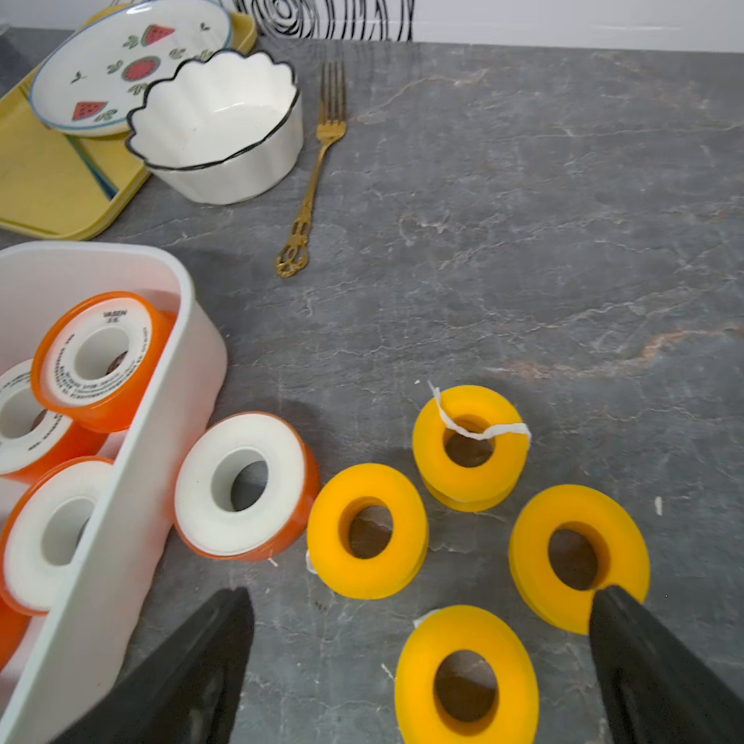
How deep is the orange spool near (99, 352) relative to the fingertips, in the gripper's pointing direction?

6 in

Could you work out the full three-part move from my fingertips to the white storage box near (29, 283)?

Left by 10 in, then up by 1 in, then forward by 8 in

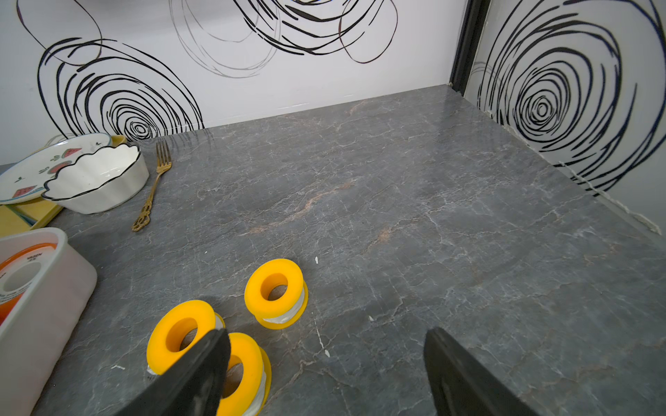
How deep is the yellow-topped spool near (276, 314) relative to the fingertips, in the gripper's pointing direction?

3 in

